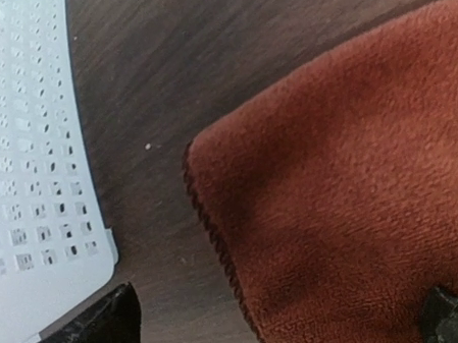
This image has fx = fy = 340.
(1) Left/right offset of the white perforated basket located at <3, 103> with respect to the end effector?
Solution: 13.5 centimeters to the left
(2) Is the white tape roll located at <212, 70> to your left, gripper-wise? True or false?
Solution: Not in view
